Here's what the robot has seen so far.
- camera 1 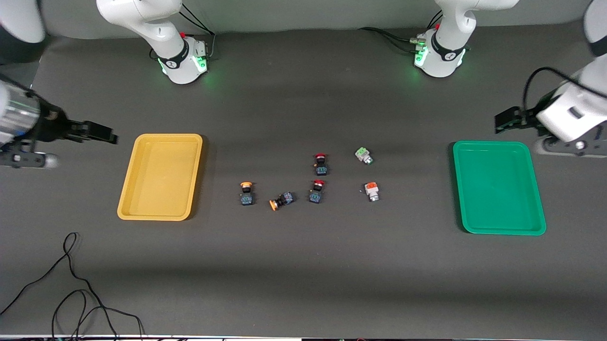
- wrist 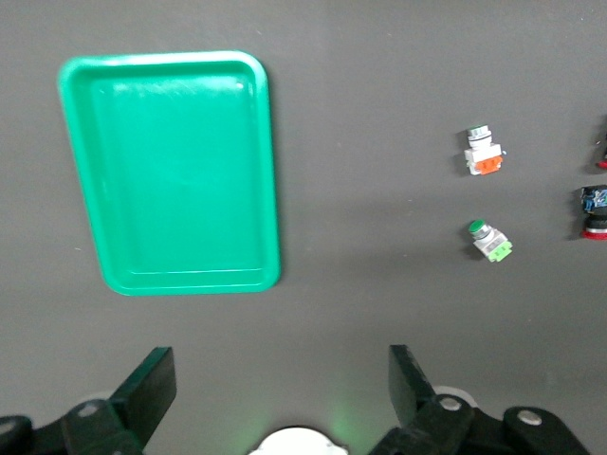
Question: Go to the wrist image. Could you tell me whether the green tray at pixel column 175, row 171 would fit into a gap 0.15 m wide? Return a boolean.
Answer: false

